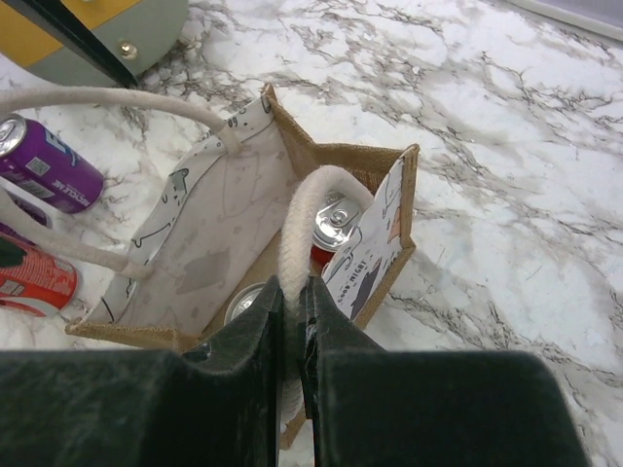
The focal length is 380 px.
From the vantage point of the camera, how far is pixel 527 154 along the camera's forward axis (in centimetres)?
39.8

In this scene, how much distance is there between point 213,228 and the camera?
324 mm

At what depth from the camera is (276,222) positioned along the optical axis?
393 millimetres

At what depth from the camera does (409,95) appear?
1.481 feet

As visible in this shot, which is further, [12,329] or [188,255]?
[12,329]

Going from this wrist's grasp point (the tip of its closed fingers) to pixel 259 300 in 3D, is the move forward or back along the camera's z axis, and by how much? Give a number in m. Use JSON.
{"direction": "back", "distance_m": 0.037}

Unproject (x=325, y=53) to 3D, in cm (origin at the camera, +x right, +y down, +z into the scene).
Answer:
(1.6, -23.9, 50.0)

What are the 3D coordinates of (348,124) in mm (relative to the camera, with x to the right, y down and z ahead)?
(42, -130, 449)

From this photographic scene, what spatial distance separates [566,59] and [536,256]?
252 mm

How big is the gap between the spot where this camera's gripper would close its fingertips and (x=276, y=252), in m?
0.246

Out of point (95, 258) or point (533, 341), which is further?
point (533, 341)

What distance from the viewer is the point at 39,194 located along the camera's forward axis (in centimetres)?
40.9

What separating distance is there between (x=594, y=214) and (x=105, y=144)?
56.7cm

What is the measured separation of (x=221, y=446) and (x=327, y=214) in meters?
0.238

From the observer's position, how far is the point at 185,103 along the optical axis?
0.254m

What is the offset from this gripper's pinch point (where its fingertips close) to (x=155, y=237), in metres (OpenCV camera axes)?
(-0.103, -0.016, 0.115)

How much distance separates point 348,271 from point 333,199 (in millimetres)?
61

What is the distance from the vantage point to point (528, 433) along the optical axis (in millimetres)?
30

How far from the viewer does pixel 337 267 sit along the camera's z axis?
0.223 metres

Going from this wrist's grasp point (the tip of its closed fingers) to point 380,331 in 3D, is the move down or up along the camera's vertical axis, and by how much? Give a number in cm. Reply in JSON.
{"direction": "down", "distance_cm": 7.0}

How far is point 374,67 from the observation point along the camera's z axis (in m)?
0.477

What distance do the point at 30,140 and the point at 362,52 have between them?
1.270 feet

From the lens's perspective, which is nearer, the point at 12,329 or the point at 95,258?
the point at 95,258

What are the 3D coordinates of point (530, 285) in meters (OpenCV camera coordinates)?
(0.197, 0.046, 0.346)

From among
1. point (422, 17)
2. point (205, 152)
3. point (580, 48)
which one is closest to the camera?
point (205, 152)

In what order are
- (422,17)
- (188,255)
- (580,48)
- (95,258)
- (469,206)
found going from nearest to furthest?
(95,258)
(188,255)
(469,206)
(580,48)
(422,17)
